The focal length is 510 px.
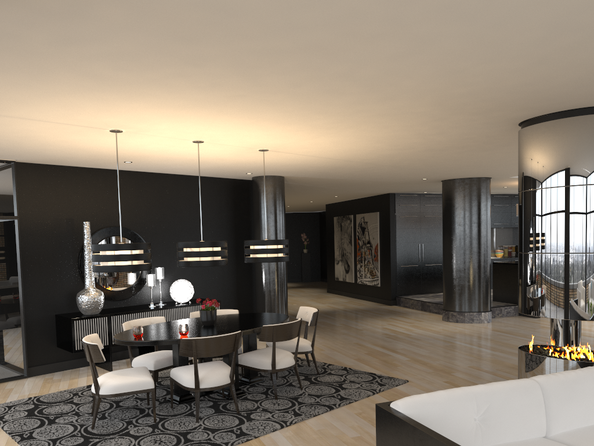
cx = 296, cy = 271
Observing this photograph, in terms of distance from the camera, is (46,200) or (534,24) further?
(46,200)

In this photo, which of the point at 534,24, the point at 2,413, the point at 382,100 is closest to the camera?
the point at 534,24

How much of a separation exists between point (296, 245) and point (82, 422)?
15637 millimetres

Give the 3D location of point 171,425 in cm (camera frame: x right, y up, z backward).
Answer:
(-114, -139, -465)

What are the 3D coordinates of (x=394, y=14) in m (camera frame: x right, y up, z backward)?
(0.47, 1.24, -2.46)

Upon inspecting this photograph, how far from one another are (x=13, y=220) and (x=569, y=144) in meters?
6.25

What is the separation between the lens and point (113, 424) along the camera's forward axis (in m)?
4.72

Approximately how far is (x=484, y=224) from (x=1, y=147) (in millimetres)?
7852

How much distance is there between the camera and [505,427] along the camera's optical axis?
2891mm

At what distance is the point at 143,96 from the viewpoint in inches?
146

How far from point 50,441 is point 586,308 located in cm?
476

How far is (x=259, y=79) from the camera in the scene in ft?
11.2

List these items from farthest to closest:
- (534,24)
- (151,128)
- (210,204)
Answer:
(210,204), (151,128), (534,24)

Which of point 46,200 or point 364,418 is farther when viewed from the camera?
point 46,200

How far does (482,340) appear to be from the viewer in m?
8.11

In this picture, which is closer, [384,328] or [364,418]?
[364,418]

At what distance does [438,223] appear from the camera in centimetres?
1286

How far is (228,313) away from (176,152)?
6.78 feet

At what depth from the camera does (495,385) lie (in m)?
2.96

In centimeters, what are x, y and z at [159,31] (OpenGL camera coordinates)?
(-70, 121, -259)

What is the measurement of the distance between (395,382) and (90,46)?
178 inches

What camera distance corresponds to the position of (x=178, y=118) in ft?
14.5

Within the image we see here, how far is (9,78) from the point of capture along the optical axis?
10.7 feet
